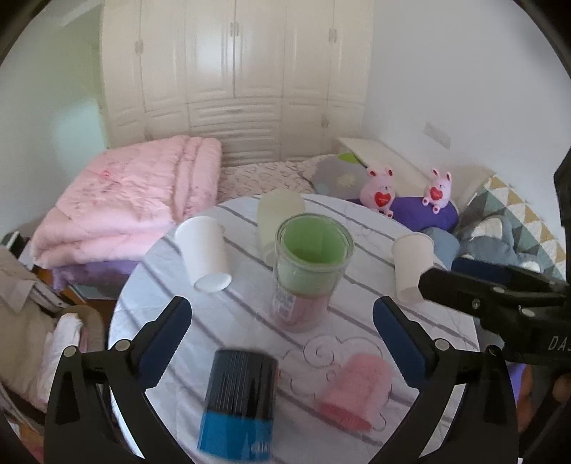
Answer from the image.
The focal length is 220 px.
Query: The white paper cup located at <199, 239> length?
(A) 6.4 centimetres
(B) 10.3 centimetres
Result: B
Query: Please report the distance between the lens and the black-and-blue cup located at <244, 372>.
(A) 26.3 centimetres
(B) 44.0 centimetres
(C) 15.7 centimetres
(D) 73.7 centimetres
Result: C
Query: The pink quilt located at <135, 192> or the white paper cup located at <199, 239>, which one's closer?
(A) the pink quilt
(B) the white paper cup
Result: B
